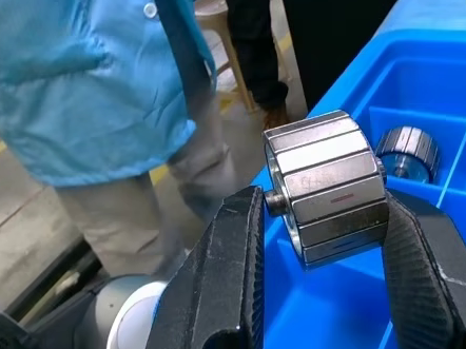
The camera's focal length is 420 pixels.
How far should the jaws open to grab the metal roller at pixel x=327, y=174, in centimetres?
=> Close to 2.7 centimetres.
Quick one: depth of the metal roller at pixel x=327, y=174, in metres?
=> About 0.091 metres from the camera.
